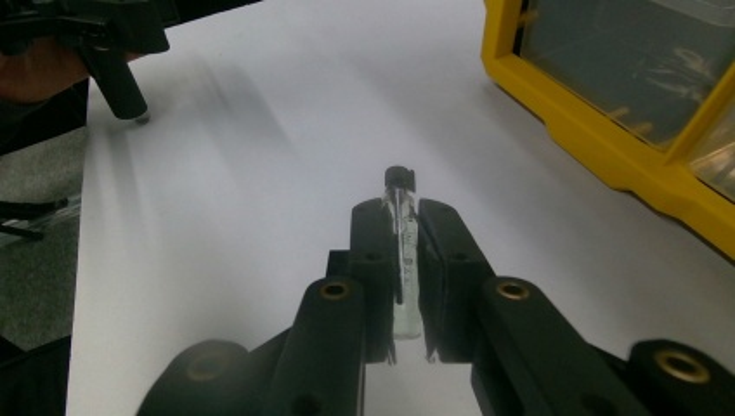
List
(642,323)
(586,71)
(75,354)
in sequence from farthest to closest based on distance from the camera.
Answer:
(586,71)
(75,354)
(642,323)

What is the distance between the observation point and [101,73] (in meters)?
0.258

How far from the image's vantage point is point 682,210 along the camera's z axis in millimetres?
178

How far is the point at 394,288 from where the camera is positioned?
86 mm

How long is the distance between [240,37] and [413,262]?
356 millimetres

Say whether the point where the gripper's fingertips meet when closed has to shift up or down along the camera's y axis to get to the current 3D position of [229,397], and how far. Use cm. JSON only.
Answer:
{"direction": "down", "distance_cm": 1.8}

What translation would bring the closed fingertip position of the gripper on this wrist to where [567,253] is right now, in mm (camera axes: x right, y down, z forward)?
(92, 14, 76)

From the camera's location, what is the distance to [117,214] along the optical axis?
0.787 feet

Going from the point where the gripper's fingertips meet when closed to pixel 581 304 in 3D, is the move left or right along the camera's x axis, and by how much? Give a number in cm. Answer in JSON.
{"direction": "right", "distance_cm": 9.0}

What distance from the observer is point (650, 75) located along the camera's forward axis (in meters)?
0.178

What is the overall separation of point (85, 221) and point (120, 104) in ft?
0.305

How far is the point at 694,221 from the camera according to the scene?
0.176 metres

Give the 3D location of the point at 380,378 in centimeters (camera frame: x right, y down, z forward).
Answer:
(0.6, 7.4, 16.3)

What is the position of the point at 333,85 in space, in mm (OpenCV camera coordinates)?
(-26, -98, 299)

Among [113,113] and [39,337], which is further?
[39,337]

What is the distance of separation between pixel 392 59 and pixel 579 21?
5.76 inches

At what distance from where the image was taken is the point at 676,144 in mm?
173

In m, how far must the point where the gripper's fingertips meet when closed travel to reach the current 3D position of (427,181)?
0.122

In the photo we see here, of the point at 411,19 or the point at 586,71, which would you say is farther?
the point at 411,19

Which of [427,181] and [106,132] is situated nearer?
[427,181]

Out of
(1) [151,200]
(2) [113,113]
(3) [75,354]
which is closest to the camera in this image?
(3) [75,354]

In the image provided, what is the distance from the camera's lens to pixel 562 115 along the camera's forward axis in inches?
8.62

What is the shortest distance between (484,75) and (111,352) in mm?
294

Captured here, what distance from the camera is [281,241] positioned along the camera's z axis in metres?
0.213

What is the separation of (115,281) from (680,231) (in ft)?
0.986

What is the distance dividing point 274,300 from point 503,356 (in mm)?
150

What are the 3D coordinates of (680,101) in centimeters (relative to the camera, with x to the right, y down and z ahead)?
(14.4, -4.9, 17.0)
